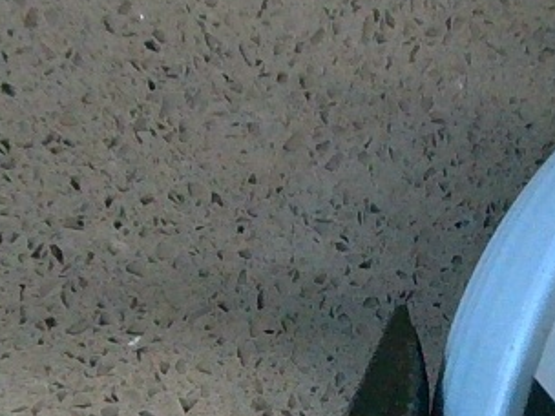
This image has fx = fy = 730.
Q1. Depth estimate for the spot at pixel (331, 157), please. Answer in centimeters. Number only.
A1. 13.7

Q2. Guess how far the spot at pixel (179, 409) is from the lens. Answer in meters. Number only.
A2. 0.130

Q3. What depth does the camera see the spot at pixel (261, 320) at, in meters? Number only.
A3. 0.134

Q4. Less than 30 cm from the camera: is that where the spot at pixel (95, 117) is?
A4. Yes.

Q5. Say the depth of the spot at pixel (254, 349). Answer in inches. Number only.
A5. 5.2

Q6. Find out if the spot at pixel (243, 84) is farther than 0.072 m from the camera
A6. Yes.

